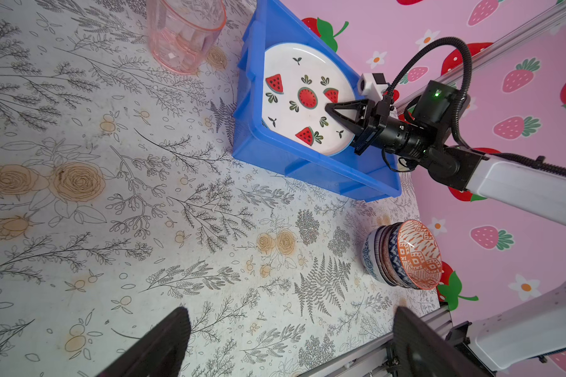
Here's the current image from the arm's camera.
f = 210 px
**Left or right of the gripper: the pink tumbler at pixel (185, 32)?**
left

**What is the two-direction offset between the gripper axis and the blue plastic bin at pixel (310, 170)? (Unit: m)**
right by 0.033 and down by 0.033

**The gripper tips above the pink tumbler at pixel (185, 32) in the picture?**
no

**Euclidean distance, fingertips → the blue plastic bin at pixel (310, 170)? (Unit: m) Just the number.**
0.278

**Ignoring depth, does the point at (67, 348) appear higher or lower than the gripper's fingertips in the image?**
lower

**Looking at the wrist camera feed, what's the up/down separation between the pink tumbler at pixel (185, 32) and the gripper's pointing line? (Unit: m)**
up by 0.137

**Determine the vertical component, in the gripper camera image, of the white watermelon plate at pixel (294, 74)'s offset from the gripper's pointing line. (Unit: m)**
up by 0.103

